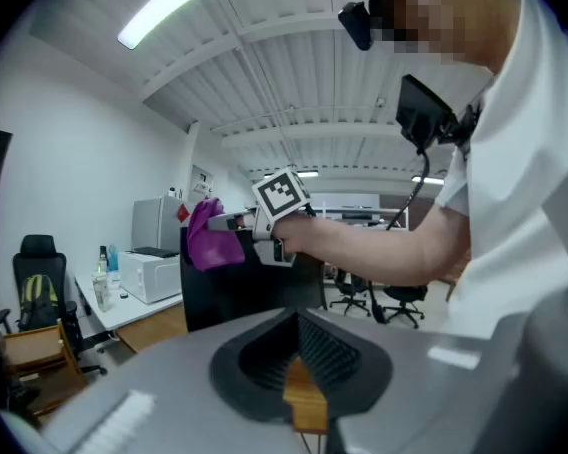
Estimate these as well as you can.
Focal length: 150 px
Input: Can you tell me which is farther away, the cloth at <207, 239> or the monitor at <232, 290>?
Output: The monitor.
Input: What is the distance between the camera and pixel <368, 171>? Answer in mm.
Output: Its depth is about 3052 mm.
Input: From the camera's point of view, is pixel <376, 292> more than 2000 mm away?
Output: Yes.
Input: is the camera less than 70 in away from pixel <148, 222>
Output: Yes.
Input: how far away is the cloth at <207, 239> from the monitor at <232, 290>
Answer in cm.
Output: I get 14.7 cm.
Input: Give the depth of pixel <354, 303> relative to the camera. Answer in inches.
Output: Somewhere near 77.6 in.
